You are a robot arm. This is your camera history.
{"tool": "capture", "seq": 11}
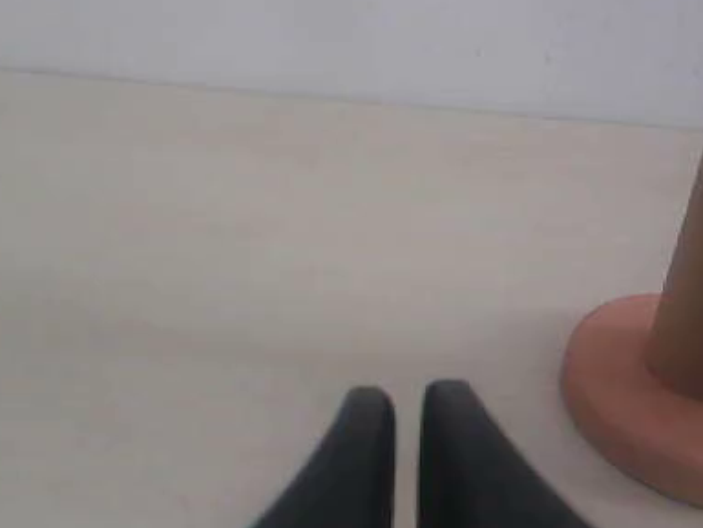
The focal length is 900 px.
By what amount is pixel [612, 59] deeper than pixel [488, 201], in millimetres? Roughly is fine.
98 mm, approximately.
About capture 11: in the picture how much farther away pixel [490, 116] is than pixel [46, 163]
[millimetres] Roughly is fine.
Estimated 120 mm.
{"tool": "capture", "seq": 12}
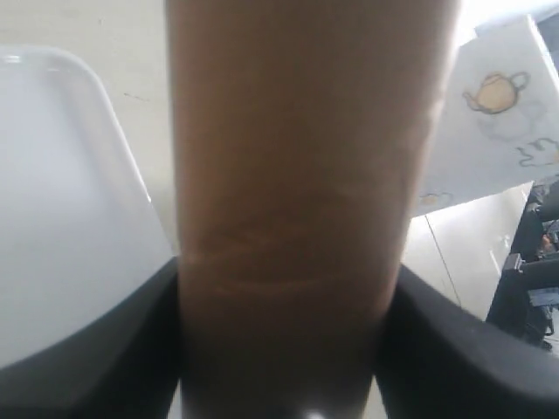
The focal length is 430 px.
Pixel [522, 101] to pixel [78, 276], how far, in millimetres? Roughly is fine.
It comes to 244 mm.
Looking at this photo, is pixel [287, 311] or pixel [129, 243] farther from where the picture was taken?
The more distant is pixel [129, 243].
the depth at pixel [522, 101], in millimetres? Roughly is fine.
188 mm.
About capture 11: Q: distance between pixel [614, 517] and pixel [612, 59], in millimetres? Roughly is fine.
Somewhere around 408 mm.
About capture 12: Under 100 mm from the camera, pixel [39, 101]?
no
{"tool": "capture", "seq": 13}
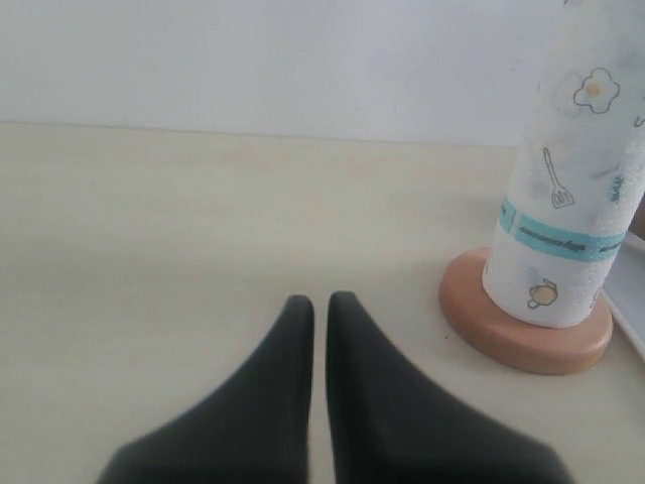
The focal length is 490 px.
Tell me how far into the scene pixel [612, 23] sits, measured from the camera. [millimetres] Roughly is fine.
I'd say 233 mm.
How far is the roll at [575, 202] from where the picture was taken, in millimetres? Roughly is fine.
281 mm from the camera.
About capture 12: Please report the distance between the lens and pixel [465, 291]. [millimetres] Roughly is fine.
The depth is 736 mm.
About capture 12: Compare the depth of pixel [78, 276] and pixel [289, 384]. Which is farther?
The farther one is pixel [78, 276].
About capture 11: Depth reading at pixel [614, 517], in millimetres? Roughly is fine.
I'd estimate 333 mm.
